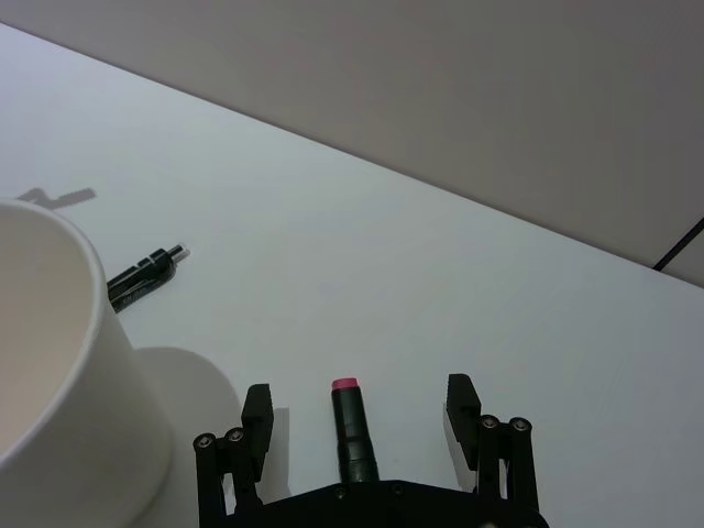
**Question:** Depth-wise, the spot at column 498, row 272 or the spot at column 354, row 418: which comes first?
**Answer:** spot at column 354, row 418

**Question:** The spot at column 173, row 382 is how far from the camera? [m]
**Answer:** 0.218

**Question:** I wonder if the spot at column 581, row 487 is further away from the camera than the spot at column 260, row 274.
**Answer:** No.

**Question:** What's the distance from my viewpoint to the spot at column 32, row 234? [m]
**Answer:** 0.132

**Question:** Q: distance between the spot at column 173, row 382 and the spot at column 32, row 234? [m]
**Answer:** 0.110

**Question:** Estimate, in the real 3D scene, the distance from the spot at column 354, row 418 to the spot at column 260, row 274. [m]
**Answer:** 0.106

